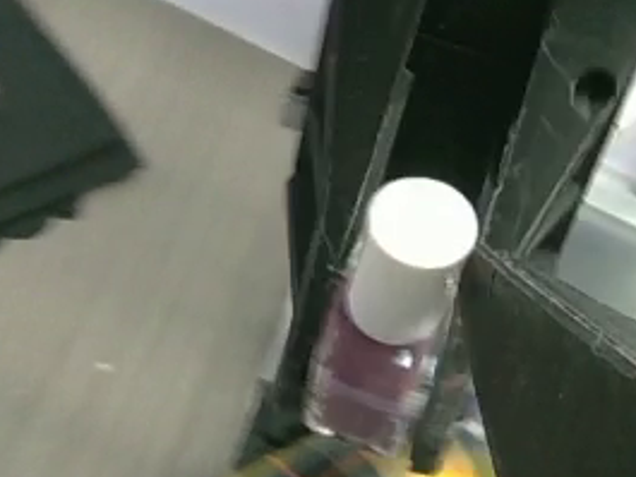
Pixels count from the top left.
[request] Horizontally speaking, does the white cap @ column 423, row 226 need to move left or right to be in the middle of the image?
[reply] Left.
[request] in the picture, is the white cap @ column 423, row 226 down or up relative to the purple nail polish bottle?
[reply] Up.
[request] In this gripper camera view, is the white cap @ column 423, row 226 too wide to fit between fingers that open to 3 cm?
[reply] No.
